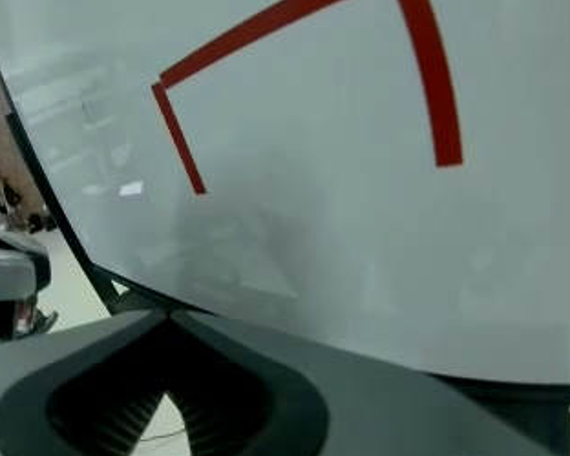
What depth would a depth sensor at the camera report for point x=81, y=248? No need to be exact. Spell it out.

Sixteen inches

I want to know how far point x=366, y=114 is from the camera. No need to be exact. Spell it out.

Four inches

closest to cam between point x=358, y=11 and point x=48, y=135?

Point x=358, y=11

